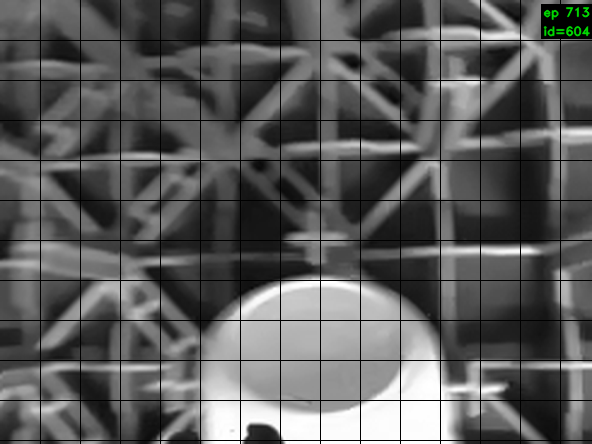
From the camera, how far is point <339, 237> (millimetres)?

272 mm

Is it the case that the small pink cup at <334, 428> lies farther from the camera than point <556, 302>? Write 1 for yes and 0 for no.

0

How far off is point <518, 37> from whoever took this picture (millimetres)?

271 mm

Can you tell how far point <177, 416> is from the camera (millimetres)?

273 mm

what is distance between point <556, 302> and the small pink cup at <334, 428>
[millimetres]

121 mm

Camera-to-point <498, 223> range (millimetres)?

279 mm

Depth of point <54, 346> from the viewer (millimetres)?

281 mm

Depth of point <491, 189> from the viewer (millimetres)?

279 mm

